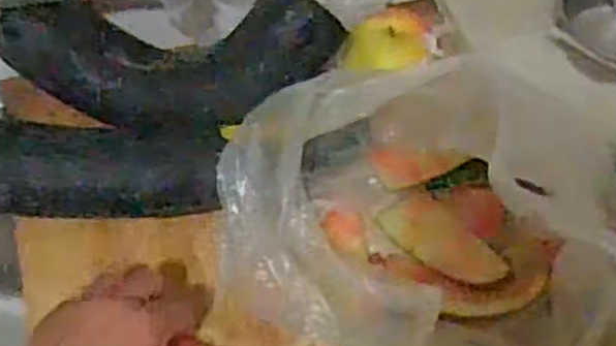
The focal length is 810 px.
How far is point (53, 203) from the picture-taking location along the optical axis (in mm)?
554

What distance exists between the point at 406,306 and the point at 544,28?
0.314m

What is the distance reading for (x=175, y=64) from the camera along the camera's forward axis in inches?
22.49

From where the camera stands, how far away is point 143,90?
0.575 m

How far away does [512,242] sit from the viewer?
1.822 feet

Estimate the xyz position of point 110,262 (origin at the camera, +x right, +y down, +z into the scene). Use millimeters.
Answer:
(-134, 61, 555)

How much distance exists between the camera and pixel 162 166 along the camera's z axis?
0.575 meters

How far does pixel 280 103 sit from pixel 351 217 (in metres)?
0.120

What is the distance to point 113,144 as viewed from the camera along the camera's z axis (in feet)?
1.876

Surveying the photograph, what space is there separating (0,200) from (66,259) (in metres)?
0.058

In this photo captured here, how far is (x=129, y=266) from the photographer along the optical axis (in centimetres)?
55.8

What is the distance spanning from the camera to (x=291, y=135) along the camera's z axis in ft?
1.619

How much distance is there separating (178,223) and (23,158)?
113mm

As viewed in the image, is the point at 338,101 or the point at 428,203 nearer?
the point at 338,101

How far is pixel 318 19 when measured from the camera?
54.7cm

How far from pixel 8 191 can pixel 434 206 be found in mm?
292

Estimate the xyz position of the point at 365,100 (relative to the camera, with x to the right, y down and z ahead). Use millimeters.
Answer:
(38, -48, 538)

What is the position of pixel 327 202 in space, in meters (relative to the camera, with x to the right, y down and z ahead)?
(0.013, 0.021, 0.565)

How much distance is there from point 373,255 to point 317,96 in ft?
0.411
